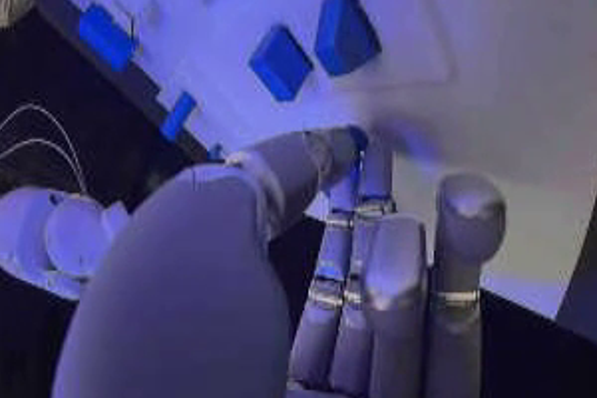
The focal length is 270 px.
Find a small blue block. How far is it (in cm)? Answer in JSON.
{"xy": [349, 40], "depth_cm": 7.0}
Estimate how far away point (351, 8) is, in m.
0.068
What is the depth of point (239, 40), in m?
0.125
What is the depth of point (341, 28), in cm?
6.8
